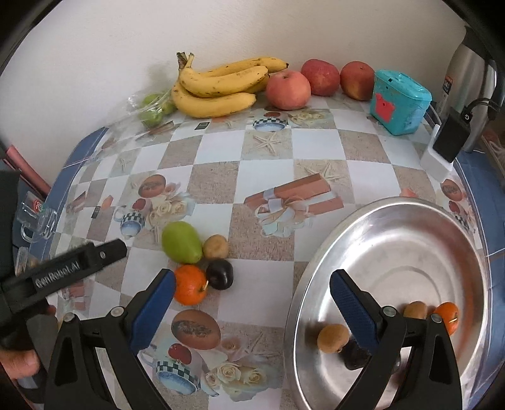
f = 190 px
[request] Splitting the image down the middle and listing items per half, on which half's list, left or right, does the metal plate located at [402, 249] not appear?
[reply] left
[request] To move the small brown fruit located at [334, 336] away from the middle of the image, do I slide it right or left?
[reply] right
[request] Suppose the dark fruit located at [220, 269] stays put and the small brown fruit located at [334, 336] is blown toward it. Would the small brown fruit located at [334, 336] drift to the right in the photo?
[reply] no
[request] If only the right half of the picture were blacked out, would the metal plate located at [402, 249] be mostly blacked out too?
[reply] yes
